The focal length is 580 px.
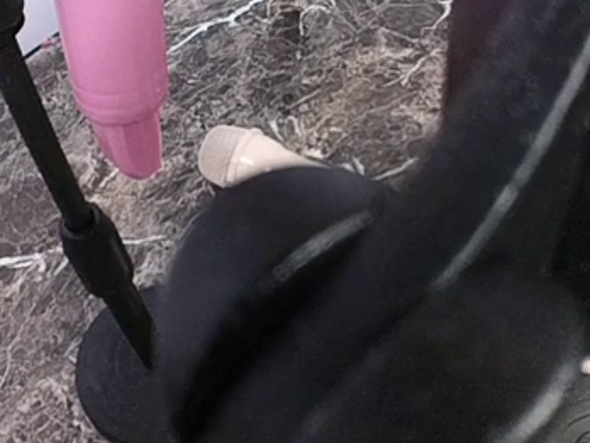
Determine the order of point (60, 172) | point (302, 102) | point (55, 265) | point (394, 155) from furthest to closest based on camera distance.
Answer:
point (302, 102)
point (394, 155)
point (55, 265)
point (60, 172)

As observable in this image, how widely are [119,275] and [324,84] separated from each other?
1.012 ft

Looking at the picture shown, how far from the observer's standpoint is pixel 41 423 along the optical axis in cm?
31.9

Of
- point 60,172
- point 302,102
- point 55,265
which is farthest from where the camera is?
point 302,102

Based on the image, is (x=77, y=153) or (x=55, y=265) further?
(x=77, y=153)

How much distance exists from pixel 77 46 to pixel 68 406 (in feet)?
0.818

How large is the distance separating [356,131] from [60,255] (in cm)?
24.7

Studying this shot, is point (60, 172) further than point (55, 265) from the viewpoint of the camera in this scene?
No

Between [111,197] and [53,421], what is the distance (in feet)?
0.569

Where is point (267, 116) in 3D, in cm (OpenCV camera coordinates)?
(-2.3, -8.6, 47.2)

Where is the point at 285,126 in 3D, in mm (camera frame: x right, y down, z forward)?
(-8, -76, 465)

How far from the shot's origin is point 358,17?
22.01 inches

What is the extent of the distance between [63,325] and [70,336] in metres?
0.011

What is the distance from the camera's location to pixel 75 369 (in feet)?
1.122

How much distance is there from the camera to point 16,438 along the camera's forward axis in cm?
31.3

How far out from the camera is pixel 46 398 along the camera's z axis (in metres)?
0.330

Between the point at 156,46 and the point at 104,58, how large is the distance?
0.016 meters

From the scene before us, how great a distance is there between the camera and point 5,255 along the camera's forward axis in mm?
395

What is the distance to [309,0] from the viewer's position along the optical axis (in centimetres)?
58.0

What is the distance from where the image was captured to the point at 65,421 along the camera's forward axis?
12.64 inches

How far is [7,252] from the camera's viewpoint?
39.6 centimetres

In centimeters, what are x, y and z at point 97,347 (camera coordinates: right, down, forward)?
(-11.9, 7.6, 33.3)
